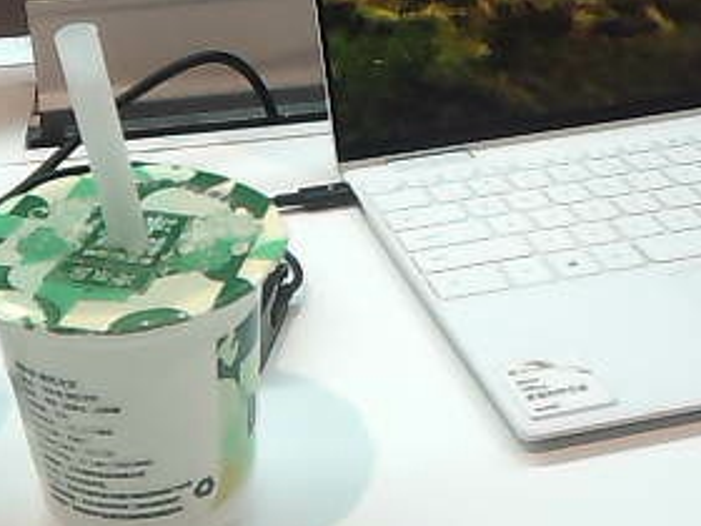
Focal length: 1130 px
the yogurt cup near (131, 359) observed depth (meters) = 0.28
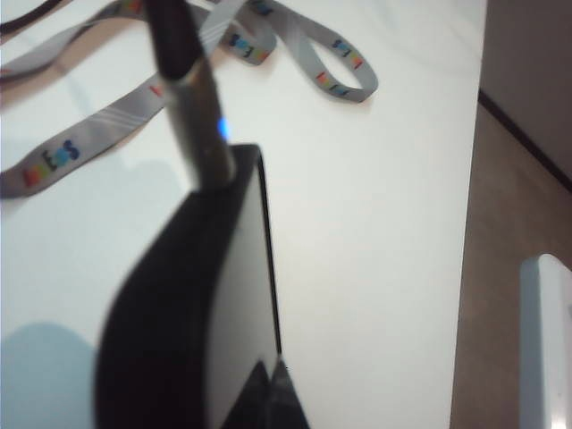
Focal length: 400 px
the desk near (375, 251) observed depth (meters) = 0.26
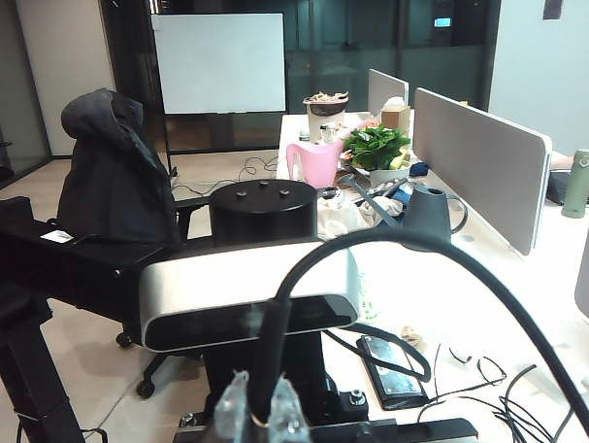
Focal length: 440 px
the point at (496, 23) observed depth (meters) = 3.86
